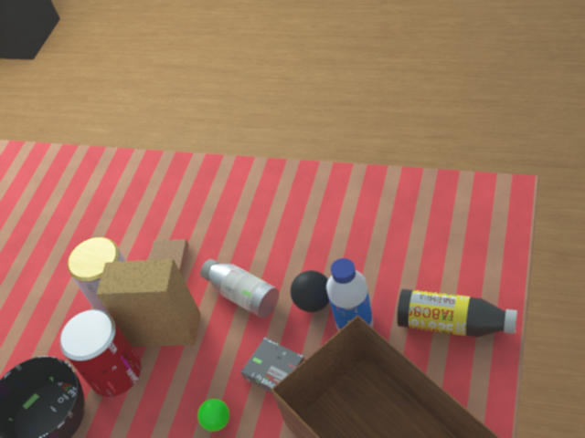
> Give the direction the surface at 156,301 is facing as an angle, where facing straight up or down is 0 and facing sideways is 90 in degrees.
90
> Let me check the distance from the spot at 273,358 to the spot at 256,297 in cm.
8.8
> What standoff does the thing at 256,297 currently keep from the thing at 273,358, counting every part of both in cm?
3.5
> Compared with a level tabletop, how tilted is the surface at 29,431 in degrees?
0
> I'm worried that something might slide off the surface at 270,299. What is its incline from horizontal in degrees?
90
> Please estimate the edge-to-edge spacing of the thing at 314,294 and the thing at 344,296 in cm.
1.2
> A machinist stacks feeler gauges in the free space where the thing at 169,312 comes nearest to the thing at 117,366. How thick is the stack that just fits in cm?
0.7
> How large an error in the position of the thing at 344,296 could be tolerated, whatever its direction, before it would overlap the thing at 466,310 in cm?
3.6
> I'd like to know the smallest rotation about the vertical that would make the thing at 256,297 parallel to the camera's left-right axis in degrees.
37
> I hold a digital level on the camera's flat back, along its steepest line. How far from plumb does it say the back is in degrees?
50
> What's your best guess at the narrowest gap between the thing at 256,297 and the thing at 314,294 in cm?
1.9
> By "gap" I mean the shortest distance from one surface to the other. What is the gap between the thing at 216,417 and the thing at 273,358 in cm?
4.6
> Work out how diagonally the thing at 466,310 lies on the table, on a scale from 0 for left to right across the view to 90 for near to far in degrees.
15
